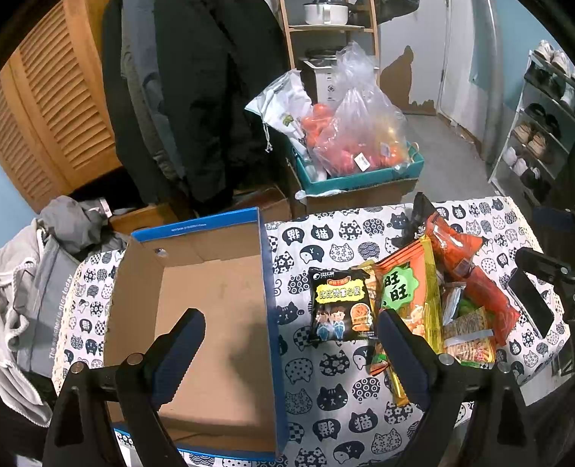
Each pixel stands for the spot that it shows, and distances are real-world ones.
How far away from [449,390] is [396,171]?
582 millimetres

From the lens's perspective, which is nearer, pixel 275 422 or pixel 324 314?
pixel 275 422

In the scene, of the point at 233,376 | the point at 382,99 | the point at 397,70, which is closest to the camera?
the point at 233,376

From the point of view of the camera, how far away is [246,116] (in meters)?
0.556

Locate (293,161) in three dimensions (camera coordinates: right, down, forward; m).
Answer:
(0.016, -0.193, 0.600)

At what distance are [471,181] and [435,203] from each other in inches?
38.59

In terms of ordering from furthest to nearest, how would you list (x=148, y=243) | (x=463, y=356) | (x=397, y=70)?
(x=397, y=70) → (x=148, y=243) → (x=463, y=356)

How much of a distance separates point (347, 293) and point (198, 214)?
2.575 feet

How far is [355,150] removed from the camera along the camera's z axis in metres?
0.506

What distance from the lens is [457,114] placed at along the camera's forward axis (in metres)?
1.262

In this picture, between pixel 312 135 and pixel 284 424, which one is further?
pixel 312 135

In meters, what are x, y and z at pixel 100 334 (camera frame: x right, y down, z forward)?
(-0.396, 0.205, 0.334)

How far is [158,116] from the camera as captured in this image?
43.5cm

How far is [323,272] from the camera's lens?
0.345 m

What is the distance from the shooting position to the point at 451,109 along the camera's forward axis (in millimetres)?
1297

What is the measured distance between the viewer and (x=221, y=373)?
28.5cm

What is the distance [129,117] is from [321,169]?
52.1 cm

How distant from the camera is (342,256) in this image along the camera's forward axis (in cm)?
37.8

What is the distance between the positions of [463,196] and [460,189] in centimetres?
5.2

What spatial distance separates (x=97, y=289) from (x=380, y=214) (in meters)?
0.638

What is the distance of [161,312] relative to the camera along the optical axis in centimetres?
35.5

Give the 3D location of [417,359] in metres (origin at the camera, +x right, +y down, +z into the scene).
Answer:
(0.046, 0.044, 0.063)

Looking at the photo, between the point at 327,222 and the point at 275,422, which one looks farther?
the point at 327,222
